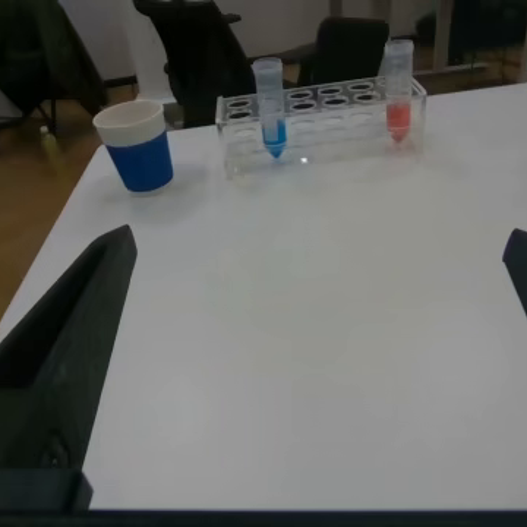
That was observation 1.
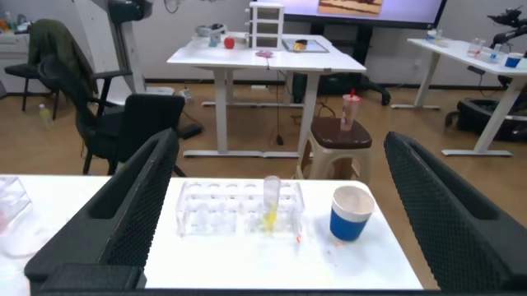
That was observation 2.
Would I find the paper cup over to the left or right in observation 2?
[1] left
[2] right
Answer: 2
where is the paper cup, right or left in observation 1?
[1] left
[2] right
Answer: 1
